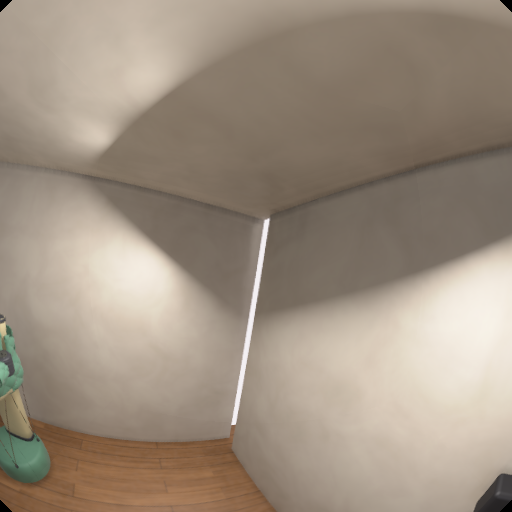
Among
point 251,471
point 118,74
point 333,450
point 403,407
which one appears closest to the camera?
point 118,74

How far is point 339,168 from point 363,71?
547 millimetres

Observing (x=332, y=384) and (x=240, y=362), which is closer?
(x=332, y=384)

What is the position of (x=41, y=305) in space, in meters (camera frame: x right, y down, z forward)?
(-1.703, 0.393, 1.041)

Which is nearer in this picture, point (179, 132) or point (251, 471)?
point (179, 132)

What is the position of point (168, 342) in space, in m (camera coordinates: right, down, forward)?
(-0.717, 0.709, 1.547)

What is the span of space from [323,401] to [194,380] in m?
1.212

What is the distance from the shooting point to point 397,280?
2.409ft

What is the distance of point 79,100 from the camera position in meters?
0.484

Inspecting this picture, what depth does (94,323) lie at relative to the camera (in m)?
1.269

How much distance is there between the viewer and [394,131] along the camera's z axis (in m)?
0.544

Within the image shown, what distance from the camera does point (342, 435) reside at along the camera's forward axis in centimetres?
71.4

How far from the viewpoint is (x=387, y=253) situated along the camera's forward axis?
0.800 meters

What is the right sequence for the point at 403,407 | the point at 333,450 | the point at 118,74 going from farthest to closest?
the point at 333,450
the point at 403,407
the point at 118,74

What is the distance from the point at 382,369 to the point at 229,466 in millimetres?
1774

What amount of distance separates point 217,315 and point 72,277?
4.131 feet

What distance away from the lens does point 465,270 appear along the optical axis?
0.479m

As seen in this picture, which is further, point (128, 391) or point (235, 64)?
point (128, 391)

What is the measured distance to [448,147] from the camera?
1.595ft

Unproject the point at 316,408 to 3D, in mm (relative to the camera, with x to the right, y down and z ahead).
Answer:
(327, 825, 915)

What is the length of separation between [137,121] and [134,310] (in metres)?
1.324

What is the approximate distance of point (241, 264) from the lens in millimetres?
1872

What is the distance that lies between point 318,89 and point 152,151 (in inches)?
34.51
